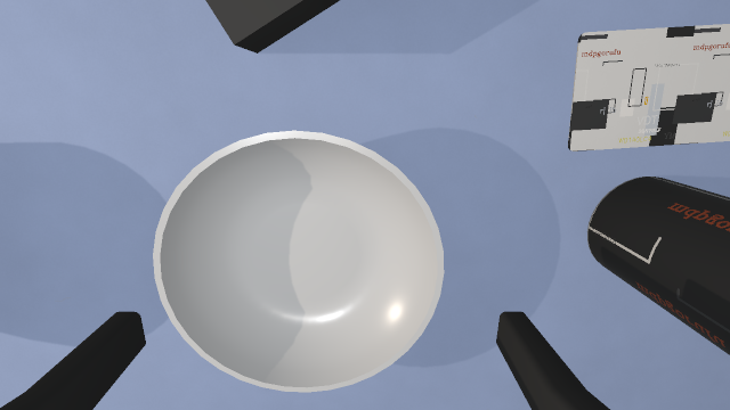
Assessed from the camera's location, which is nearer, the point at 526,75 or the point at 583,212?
the point at 526,75

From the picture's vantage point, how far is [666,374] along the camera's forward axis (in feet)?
0.766

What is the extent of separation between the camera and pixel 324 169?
0.177 m

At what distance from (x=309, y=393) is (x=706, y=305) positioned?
19.3 centimetres

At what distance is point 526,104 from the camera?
7.17 inches

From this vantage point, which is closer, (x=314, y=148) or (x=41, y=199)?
(x=314, y=148)

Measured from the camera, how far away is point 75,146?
0.179 m

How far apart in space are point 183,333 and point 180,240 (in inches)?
1.72

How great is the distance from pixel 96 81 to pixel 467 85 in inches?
6.57

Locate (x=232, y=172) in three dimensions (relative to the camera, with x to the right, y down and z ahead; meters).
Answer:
(-0.058, -0.014, 0.168)

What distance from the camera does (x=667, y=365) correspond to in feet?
0.760

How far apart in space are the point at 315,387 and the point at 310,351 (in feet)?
0.058

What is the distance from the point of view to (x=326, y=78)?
175mm

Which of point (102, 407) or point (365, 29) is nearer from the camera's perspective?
point (365, 29)

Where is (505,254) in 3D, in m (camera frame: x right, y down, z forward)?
(0.075, 0.026, 0.205)

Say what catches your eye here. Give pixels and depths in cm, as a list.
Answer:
- card (651, 88): 18.2 cm
- bowl (298, 261): 19.7 cm

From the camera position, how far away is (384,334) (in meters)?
0.195

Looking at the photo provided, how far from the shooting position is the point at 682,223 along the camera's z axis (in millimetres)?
150
